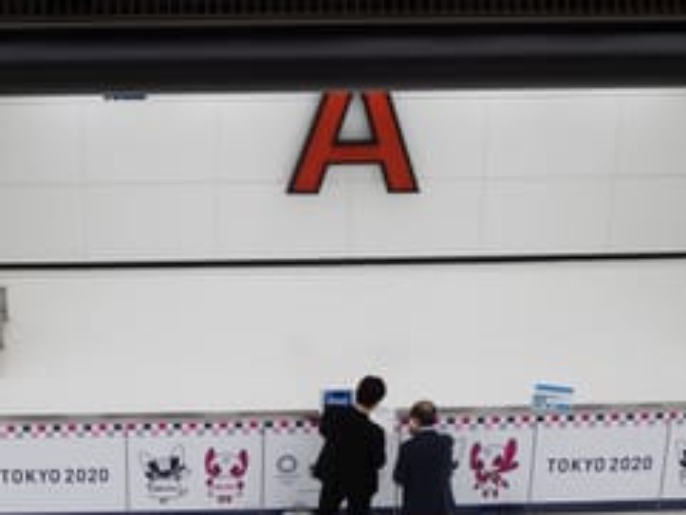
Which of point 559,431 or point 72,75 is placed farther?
point 559,431

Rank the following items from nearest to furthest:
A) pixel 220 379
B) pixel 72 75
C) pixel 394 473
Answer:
pixel 72 75
pixel 394 473
pixel 220 379

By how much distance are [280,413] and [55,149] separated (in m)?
5.83

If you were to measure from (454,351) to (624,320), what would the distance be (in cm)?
187

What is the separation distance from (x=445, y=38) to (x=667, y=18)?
33.9 inches

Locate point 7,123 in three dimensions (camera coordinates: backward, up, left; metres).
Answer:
(-12.36, 1.34, 3.38)

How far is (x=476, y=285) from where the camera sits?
12.7 m

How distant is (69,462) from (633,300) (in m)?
6.63

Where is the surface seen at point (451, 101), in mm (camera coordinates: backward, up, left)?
(-12869, 1617, -1109)

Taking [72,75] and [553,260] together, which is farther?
[553,260]

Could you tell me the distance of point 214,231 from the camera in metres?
12.9

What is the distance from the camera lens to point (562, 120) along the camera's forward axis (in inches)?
511

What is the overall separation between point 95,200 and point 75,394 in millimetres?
3094

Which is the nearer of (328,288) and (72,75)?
(72,75)

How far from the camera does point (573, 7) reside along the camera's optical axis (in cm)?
479

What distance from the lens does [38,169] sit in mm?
12536

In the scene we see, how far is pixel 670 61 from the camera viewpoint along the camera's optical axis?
4.84 m

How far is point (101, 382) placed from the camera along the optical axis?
10.3 metres

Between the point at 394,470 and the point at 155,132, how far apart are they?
19.8 feet

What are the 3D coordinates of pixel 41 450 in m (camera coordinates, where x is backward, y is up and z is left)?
(-7.63, -1.19, 1.85)

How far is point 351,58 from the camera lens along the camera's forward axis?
472 cm

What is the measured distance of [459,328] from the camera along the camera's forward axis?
38.2 ft

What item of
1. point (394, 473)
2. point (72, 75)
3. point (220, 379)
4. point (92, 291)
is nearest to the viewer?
point (72, 75)
